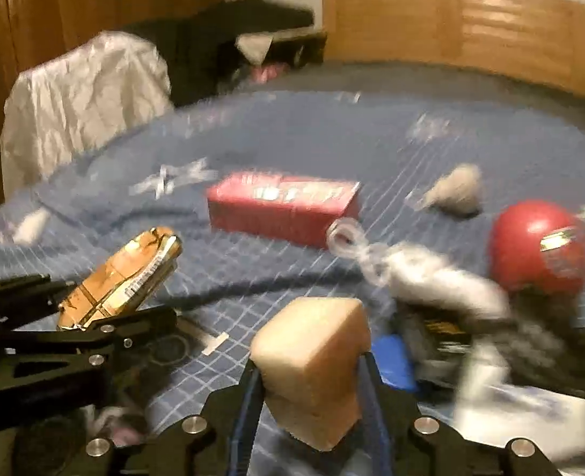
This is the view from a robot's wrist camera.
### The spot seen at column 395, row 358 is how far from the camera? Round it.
It's 0.15 m away.

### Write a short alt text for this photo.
Robot gripper above assorted objects on dark fabric

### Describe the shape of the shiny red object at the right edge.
It looks rounded, like a ball.

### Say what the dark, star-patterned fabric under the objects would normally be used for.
Covering a bed or keeping warm

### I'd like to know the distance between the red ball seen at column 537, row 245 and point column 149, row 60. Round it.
I'd say 1.69 m.

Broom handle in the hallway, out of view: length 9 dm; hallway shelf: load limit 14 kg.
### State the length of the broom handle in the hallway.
The broom handle in the hallway is 9 dm long.

